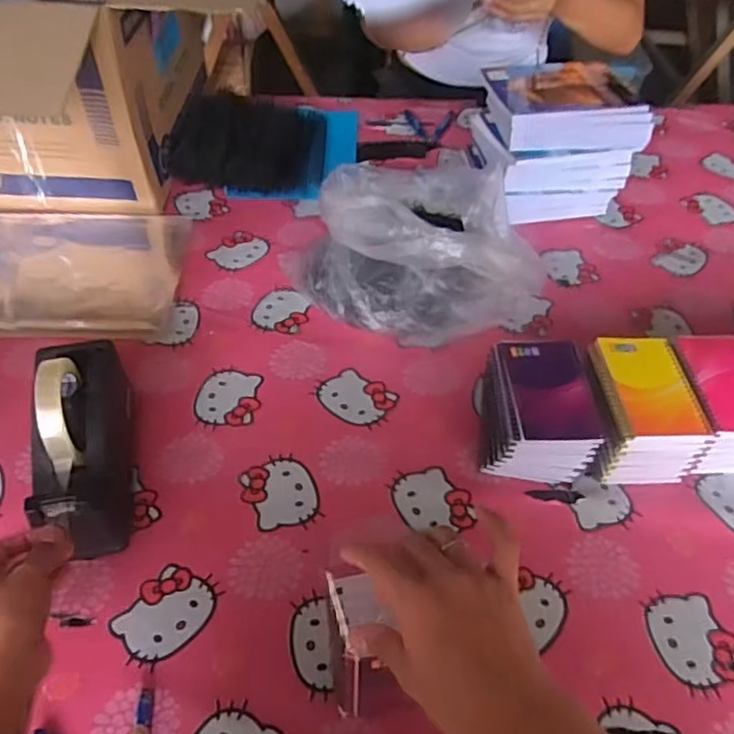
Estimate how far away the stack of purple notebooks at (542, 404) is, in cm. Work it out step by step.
Endpoints: (541, 341), (541, 483)
Actual span ≈ 14.8 cm
Span in the image = 483 - 341 = 142 px
Focal length ≈ 640 px
Depth = focal length × actual span / span in the image = 640 × 14.8 / 142 = 66.7 cm
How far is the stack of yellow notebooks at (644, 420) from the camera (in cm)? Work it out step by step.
Endpoints: (651, 337), (651, 484)
Actual span ≈ 15.4 cm
Span in the image = 484 - 337 = 147 px
Depth = focal length × actual span / span in the image = 640 × 15.4 / 147 = 67.0 cm
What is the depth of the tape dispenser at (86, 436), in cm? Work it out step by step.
Endpoints: (82, 342), (78, 558)
Actual span ≈ 20.7 cm
Span in the image = √((82 - 78)² + (558 - 342)²) = 216 px
Depth = focal length × actual span / span in the image = 640 × 20.7 / 216 = 61.3 cm
